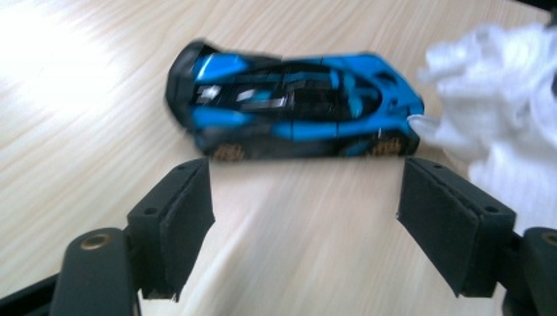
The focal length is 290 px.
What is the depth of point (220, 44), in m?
0.217
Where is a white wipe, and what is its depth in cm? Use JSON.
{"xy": [490, 70], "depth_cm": 9.7}
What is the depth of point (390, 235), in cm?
14.9
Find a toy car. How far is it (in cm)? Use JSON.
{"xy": [262, 107], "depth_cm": 14.9}
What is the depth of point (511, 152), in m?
0.103
